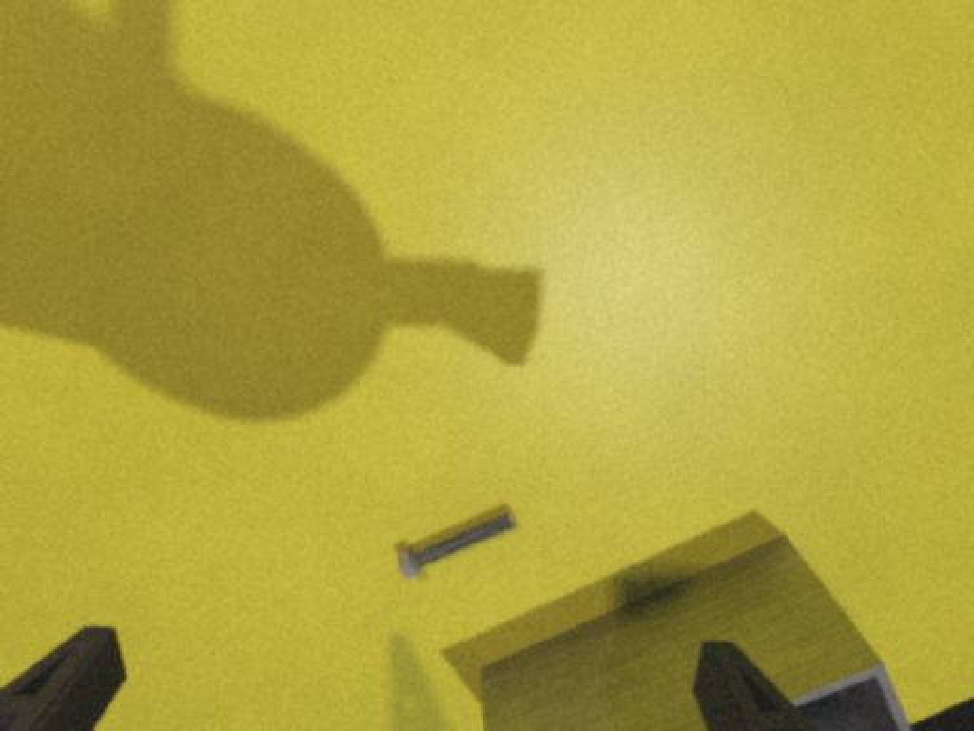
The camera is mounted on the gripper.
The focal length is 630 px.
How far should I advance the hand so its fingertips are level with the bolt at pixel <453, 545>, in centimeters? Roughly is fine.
10

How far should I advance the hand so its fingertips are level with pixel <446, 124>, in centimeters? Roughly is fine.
10

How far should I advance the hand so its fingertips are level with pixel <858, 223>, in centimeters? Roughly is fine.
11

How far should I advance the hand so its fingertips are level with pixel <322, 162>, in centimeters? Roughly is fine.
10

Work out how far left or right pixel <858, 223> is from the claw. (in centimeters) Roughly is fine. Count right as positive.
+13

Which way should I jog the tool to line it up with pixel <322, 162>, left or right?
left

